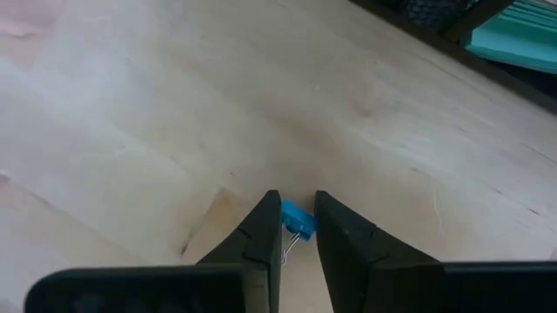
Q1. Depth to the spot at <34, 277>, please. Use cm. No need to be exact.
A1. 13 centimeters

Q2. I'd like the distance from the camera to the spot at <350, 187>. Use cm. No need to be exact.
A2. 11 centimeters

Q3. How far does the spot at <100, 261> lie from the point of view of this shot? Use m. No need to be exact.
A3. 0.12 meters

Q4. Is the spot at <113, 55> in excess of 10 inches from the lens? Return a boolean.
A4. false

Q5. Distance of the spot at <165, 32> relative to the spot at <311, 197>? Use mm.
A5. 90 millimeters

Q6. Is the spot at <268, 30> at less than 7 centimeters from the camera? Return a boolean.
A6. false

